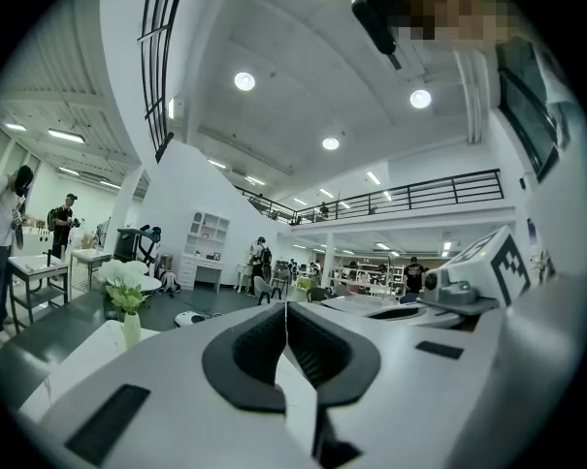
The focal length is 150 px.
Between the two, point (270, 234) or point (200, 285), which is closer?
point (200, 285)

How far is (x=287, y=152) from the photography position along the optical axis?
5.860m

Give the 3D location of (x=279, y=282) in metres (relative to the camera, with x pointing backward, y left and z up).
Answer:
(-4.610, 0.434, -1.573)

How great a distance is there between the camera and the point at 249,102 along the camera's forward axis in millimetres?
3669

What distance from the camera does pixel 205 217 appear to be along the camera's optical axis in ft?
10.834

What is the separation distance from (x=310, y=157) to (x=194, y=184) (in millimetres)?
4783

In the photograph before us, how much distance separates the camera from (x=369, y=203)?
444.8 centimetres

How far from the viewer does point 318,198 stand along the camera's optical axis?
917.5 cm

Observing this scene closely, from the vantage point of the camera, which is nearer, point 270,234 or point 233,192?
point 233,192

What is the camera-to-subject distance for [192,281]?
2.717 m

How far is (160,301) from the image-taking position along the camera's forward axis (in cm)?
168.5

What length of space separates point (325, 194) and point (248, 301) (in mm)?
7438

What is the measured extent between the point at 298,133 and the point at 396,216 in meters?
4.370

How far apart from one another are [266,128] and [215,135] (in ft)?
7.821

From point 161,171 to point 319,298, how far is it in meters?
4.701

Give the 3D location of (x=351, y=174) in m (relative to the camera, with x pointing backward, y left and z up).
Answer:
(-6.405, -2.773, 2.813)

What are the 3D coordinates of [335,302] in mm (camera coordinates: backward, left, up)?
(-1561, -484, -784)

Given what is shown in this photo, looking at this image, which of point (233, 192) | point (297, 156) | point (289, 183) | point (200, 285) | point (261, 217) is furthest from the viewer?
point (289, 183)

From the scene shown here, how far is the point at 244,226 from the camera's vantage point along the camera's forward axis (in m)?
4.030

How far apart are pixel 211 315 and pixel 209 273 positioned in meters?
1.643

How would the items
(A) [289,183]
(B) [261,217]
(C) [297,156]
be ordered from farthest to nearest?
(A) [289,183]
(C) [297,156]
(B) [261,217]

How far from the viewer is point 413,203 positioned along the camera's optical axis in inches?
130.02
